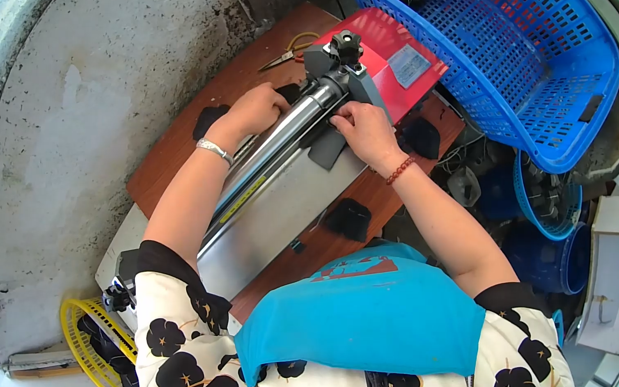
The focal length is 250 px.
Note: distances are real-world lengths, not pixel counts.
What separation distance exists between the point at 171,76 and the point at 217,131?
15.33 inches

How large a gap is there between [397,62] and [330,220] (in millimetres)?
378

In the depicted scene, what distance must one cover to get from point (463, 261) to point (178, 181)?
0.382m

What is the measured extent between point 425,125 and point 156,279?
25.24 inches

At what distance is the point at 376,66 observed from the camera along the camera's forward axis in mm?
359

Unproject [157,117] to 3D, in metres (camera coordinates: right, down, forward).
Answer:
(-0.430, -0.220, 0.598)

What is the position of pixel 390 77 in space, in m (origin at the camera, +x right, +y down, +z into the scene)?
(0.134, -0.194, 0.373)

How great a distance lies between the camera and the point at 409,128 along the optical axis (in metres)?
0.587

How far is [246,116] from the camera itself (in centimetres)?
32.8

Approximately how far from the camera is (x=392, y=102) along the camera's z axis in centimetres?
39.2

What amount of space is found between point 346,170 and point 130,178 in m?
0.671

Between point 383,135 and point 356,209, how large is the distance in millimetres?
282

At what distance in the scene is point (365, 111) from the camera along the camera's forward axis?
1.072ft

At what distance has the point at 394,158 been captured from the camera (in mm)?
318

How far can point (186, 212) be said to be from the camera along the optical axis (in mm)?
293

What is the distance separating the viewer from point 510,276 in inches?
8.82

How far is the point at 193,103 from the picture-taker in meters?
0.642

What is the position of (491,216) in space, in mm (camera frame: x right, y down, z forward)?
(1205, 143, 1344)
